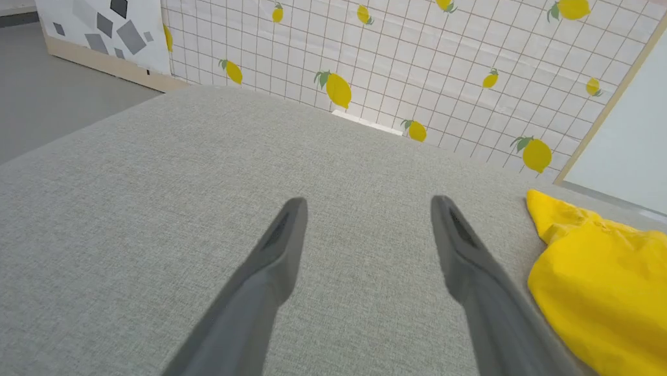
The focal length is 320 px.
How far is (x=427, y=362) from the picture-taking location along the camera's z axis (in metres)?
0.173

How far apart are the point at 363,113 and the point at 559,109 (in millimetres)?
516

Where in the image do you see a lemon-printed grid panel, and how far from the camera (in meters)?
(397,47), 0.800 meters

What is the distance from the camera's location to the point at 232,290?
0.241 feet

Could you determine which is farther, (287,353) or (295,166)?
(295,166)

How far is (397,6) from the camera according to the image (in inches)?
29.45

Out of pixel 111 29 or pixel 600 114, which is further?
pixel 111 29

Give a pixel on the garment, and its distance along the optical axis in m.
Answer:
(649, 299), 0.177 m

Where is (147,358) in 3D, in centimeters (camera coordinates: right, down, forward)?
(-9.2, 8.4, 16.0)

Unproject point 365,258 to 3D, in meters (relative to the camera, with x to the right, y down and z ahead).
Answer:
(0.023, 0.050, 0.223)

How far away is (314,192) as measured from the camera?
27.5 centimetres

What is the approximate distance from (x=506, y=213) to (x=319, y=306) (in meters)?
0.211

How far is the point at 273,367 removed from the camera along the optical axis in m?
0.163

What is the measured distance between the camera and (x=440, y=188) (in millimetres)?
312

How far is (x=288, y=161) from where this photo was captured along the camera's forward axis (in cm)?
30.8

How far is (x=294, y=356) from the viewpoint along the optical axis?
0.169m

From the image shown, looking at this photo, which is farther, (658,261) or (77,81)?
(77,81)

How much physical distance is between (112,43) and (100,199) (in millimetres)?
1121

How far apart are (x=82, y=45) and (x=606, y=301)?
4.989 feet
